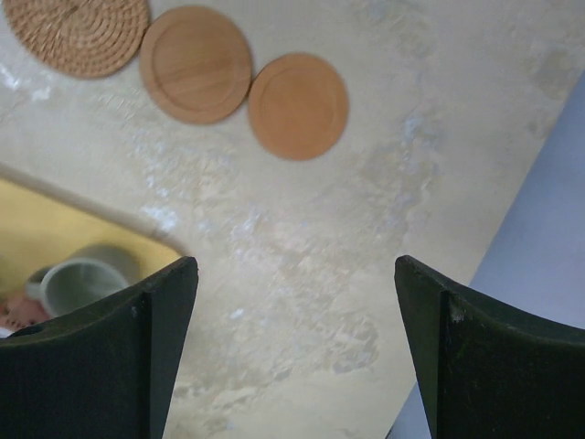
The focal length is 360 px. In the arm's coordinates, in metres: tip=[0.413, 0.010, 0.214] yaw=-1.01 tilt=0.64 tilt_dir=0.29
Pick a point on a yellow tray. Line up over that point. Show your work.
Yellow tray: pixel (43, 229)
Spot straight below the gripper: (255, 183)
Error right in the image ≈ -0.188 m
Error up in the image ≈ -0.033 m
Image right, in the arm's axes = (cos(yaw), sin(yaw)) = (cos(-1.01), sin(-1.01)) = (0.532, -0.847)
Image up, in the arm's axes = (-sin(yaw), cos(yaw)) = (0.847, 0.532)
Move = error right × image right + error up × image up = -0.188 × (0.532, -0.847) + (-0.033) × (0.847, 0.532) = (-0.128, 0.142) m
New position = tip + move = (0.413, 0.010) + (-0.128, 0.142) = (0.285, 0.152) m
Length of the move = √((-0.128)² + 0.142²) = 0.191 m
Lined up before moving (within 0.02 m)? 0.191 ≥ 0.02, so no
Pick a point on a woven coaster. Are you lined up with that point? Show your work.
Woven coaster: pixel (86, 38)
Spot straight below the gripper: (255, 183)
Error right in the image ≈ -0.128 m
Error up in the image ≈ 0.119 m
Image right, in the arm's axes = (cos(yaw), sin(yaw)) = (cos(-1.01), sin(-1.01)) = (0.532, -0.847)
Image up, in the arm's axes = (-sin(yaw), cos(yaw)) = (0.847, 0.532)
Move = error right × image right + error up × image up = -0.128 × (0.532, -0.847) + 0.119 × (0.847, 0.532) = (0.033, 0.172) m
New position = tip + move = (0.413, 0.010) + (0.033, 0.172) = (0.446, 0.182) m
Length of the move = √(0.033² + 0.172²) = 0.175 m
Lined up (within 0.02 m)? 0.175 ≥ 0.02, so no
